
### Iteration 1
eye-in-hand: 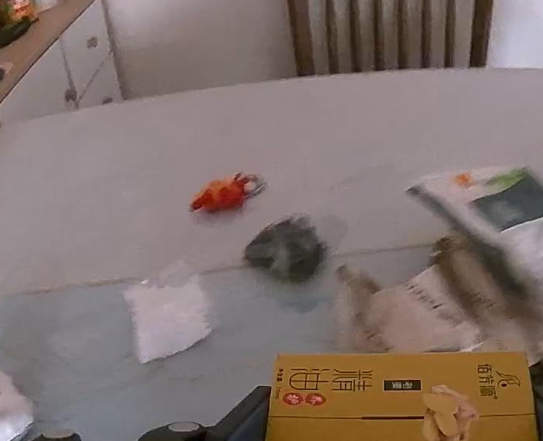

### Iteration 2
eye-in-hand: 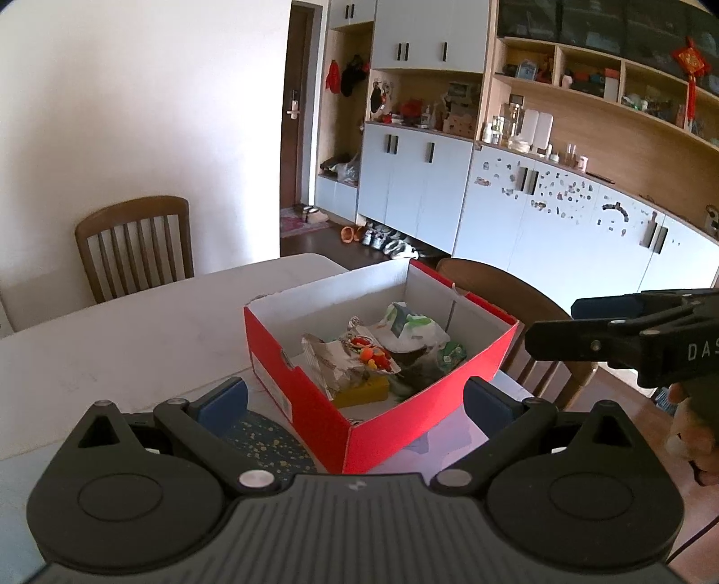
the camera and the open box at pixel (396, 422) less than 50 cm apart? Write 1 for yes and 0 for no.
1
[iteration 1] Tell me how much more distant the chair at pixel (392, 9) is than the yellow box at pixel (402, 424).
106.2 cm
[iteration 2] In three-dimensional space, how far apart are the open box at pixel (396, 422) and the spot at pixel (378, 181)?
244.4 cm
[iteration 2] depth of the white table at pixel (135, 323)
48.0 cm
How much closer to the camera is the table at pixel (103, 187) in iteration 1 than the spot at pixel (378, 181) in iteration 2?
200.5 cm
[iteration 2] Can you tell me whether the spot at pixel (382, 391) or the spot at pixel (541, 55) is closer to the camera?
the spot at pixel (382, 391)
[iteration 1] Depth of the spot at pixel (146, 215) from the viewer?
45.8 cm
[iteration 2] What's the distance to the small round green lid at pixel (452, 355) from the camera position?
44.0 cm
